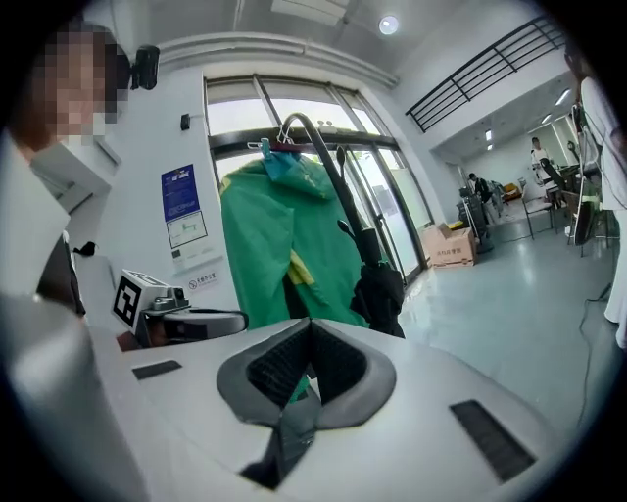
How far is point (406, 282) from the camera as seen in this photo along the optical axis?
2.125 meters

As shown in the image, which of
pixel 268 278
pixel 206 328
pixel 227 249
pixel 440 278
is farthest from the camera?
pixel 440 278

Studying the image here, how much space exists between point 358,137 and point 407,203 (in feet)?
4.980

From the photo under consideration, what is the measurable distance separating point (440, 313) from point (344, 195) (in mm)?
1785

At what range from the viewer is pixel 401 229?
232.6 centimetres

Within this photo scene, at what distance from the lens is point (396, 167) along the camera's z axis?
2.697m

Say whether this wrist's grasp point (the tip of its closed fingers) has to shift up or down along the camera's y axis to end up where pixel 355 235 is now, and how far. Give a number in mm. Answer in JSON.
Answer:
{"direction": "up", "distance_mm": 80}

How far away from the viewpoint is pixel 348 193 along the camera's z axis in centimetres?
31.1

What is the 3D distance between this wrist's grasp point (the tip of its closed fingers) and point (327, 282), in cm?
24.4

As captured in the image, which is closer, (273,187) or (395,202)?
(273,187)

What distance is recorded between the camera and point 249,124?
1550mm

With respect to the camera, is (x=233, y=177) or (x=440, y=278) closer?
(x=233, y=177)

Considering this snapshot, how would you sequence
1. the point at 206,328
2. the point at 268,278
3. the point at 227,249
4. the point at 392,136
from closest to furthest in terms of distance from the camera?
1. the point at 206,328
2. the point at 268,278
3. the point at 227,249
4. the point at 392,136

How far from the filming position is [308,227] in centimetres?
38.1

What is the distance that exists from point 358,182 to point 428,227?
145.9 cm

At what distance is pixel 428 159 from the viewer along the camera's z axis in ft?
8.778

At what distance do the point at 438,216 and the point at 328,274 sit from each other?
11.780 feet

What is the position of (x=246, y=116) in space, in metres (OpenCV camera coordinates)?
(-0.955, -1.858, 1.560)

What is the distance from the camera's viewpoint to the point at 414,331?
1.205 m

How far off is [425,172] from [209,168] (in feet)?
12.292

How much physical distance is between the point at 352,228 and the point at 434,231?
2572 mm

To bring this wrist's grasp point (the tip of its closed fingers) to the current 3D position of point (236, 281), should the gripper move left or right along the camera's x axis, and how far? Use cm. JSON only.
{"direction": "left", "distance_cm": 14.9}

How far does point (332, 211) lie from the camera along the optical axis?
43.0 centimetres

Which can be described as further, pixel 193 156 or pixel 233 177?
pixel 193 156

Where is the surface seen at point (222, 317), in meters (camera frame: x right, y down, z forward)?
(-0.116, 0.087, 0.160)

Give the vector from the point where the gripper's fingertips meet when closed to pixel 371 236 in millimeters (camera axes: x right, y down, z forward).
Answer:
(118, -75, 167)

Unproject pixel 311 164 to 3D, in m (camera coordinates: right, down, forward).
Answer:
(-0.010, -0.260, 0.422)
